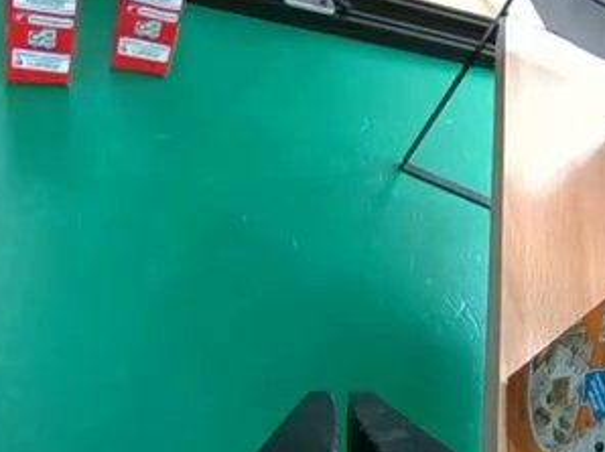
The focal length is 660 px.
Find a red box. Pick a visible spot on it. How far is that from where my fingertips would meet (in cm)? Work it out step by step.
Where the fingertips would meet: at (352, 426), depth ≈ 10.9 cm
Red box: at (31, 61), depth ≈ 43.9 cm
Forward = object depth − fingertip depth = 43.9 − 10.9 = 33.0 cm
Right of the fingertips ≈ -18.3 cm
Down from the fingertips ≈ -18.8 cm
Distance = √(forward² + right² + down²) = √(33.0² + (-18.3)² + (-18.8)²) = 42.2 cm
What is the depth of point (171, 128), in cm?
48.1
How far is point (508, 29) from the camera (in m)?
0.421
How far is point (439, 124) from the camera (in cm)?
59.8
